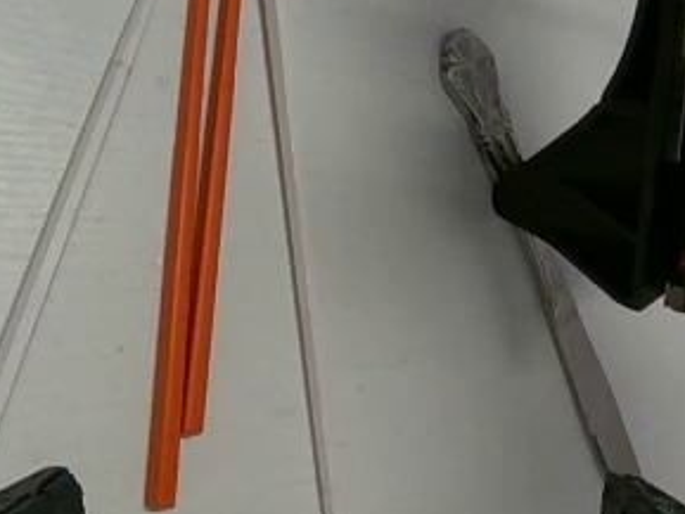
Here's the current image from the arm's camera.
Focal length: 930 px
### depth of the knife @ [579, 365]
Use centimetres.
The estimated depth of the knife @ [579, 365] from the camera is 37.1 centimetres.

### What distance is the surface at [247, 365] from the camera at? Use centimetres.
The camera sees the surface at [247, 365] at a depth of 27.7 centimetres.

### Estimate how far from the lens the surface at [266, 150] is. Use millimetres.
The range from the camera to the surface at [266, 150] is 289 millimetres.

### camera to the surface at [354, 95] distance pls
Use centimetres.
The surface at [354, 95] has a depth from the camera of 31.3 centimetres.

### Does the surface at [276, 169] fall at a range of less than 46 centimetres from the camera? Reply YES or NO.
YES

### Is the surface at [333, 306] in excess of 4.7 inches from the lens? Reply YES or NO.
YES

